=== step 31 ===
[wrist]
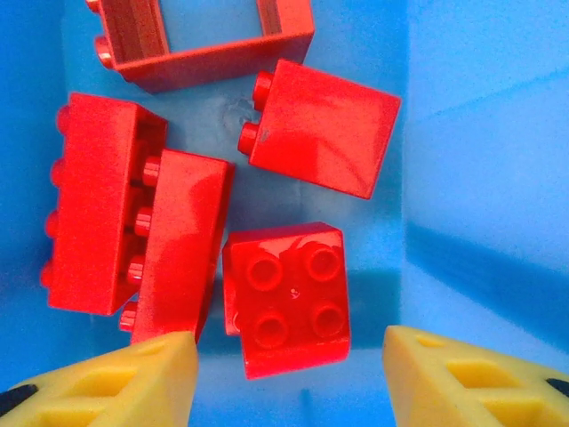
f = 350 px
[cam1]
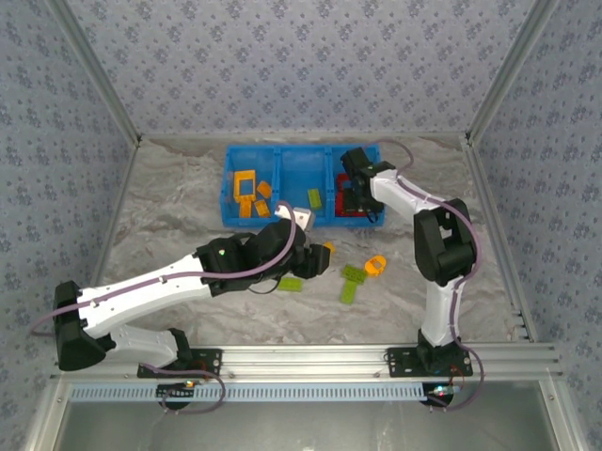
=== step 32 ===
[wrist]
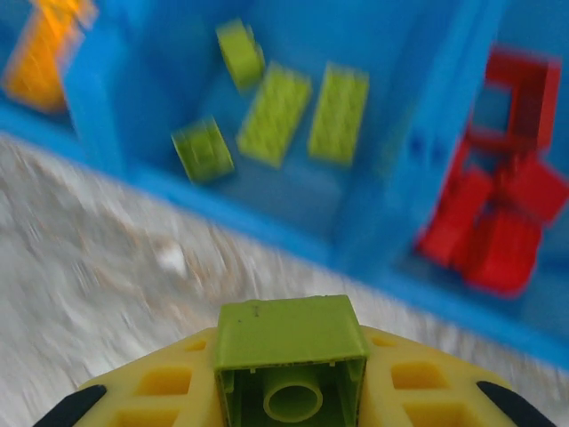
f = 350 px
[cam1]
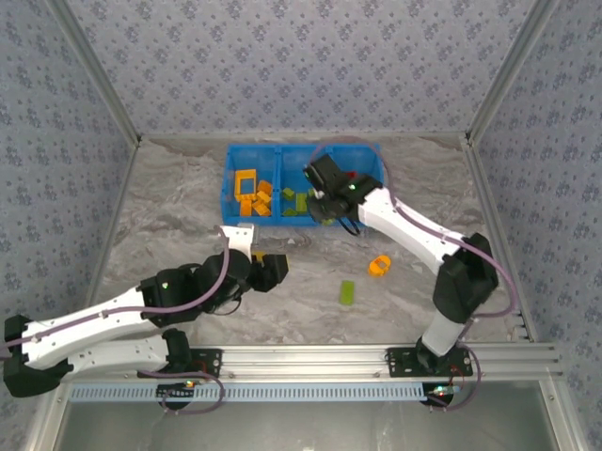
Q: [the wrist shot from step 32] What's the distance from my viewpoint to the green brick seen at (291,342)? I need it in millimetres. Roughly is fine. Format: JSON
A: {"value_mm": 68}
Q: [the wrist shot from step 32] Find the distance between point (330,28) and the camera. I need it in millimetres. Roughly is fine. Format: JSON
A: {"value_mm": 270}
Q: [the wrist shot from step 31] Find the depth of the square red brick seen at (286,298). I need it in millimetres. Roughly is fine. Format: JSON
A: {"value_mm": 97}
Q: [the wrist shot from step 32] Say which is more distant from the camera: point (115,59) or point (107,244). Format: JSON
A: {"value": "point (107,244)"}
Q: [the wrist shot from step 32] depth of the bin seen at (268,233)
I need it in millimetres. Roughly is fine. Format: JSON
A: {"value_mm": 200}
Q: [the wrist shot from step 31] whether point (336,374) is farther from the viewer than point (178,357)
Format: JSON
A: {"value": true}
